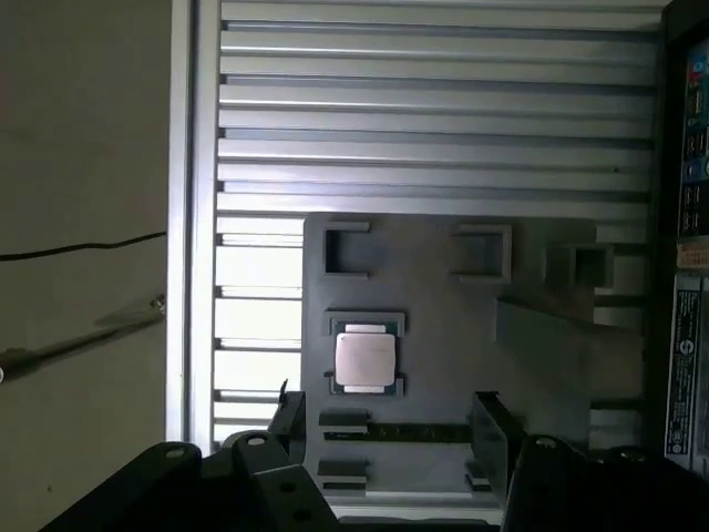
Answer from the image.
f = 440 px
Operator: depth from camera for the small silvery square cpu @ (365, 358)
Answer in a sentence.
Robot: The camera's distance to the small silvery square cpu @ (365, 358) comes out to 311 mm.
Operator: Compute the depth of the spot at pixel (327, 243) in camera coordinates. Answer in a sentence.
Robot: The spot at pixel (327, 243) sits 293 mm from the camera.
Operator: Tell me the distance from the camera to the spot at pixel (398, 353). Answer in a sentence.
Robot: The spot at pixel (398, 353) lies at roughly 326 mm from the camera.
Operator: Tell me how far into the scene the spot at pixel (219, 296) sits, measured from the camera. Answer in a sentence.
Robot: The camera is separated from the spot at pixel (219, 296) by 333 mm.
Operator: Roughly how far is the spot at pixel (23, 359) from the spot at pixel (219, 296) in the actual scene? Answer in a sentence.
Robot: The direct distance between the spot at pixel (23, 359) and the spot at pixel (219, 296) works out to 282 mm.
Operator: Which has more distance from the camera: the spot at pixel (75, 203) or the spot at pixel (23, 359)? Answer in a sentence.
Robot: Checking the spot at pixel (23, 359) against the spot at pixel (75, 203), the farther from the camera turns out to be the spot at pixel (75, 203).
Operator: Could you estimate how far the spot at pixel (75, 235) is from the camera? Answer in a sentence.
Robot: The camera is separated from the spot at pixel (75, 235) by 1148 mm.
